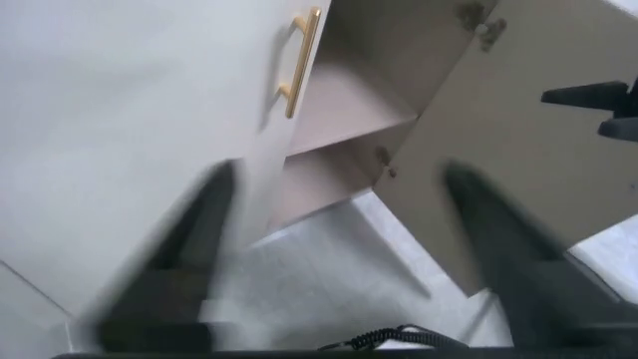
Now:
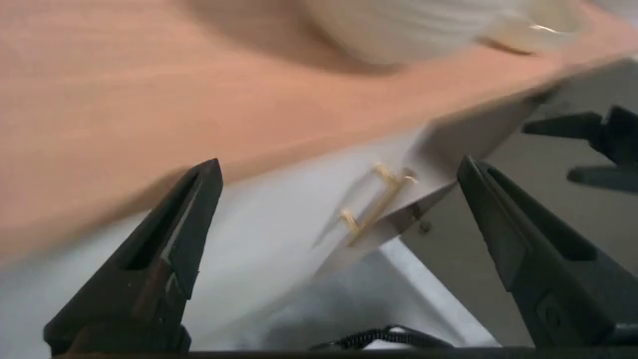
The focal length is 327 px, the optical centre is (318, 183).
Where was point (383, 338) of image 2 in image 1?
[396, 337]
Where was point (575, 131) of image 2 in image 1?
[611, 102]
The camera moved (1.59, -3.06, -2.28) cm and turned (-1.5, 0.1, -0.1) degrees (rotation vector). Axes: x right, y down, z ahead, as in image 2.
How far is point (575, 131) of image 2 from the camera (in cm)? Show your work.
Same point in image 1: (611, 102)
Lens distortion: small
With the camera's turn undone = (611, 102) rotated by (1.5, -0.1, 0.1) degrees = (612, 94)
Disparity in x = 612 - 575 = 37 px
Pixels from centre = 612 - 318 = 294 px
Depth = (focal length × move right - pixels from centre × move ahead) / disparity = (327 × 1.59 - 294 × (-2.28)) / 37 = (519.93 - (-670.32)) / 37 = 1190.25 / 37 = 32.2 cm
